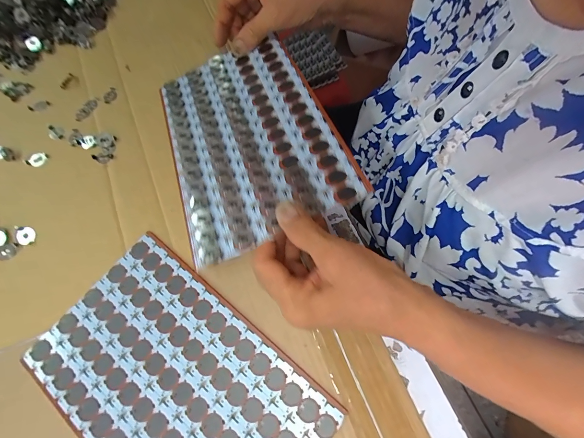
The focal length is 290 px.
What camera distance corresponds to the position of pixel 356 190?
0.227 metres

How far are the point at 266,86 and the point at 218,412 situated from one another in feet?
1.026

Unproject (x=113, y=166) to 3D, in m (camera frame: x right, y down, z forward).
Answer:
(-0.205, -0.061, 0.330)

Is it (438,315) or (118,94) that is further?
(118,94)

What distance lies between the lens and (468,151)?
0.224m

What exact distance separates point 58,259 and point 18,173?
4.29 inches

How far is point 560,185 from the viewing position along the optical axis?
0.547ft

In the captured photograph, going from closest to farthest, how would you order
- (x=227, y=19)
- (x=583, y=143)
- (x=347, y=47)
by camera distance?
(x=583, y=143) < (x=227, y=19) < (x=347, y=47)

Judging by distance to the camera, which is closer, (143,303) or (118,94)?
(143,303)

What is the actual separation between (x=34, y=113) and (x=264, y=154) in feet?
0.997

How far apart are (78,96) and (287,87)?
27.2 centimetres

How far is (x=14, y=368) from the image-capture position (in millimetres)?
266

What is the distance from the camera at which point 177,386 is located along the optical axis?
0.250 meters

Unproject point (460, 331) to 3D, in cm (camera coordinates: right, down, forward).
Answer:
(10.5, 7.1, 18.1)

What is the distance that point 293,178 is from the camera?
245 mm

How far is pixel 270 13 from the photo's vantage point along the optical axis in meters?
0.304

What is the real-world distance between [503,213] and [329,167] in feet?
0.425

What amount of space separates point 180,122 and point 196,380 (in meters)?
0.257

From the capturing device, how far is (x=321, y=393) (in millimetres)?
244

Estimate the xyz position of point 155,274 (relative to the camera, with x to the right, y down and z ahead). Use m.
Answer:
(-0.134, 0.055, 0.282)

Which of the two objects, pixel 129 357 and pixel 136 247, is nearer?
pixel 129 357

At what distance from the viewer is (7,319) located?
0.292m

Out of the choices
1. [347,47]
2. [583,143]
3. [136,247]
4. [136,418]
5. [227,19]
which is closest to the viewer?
[583,143]
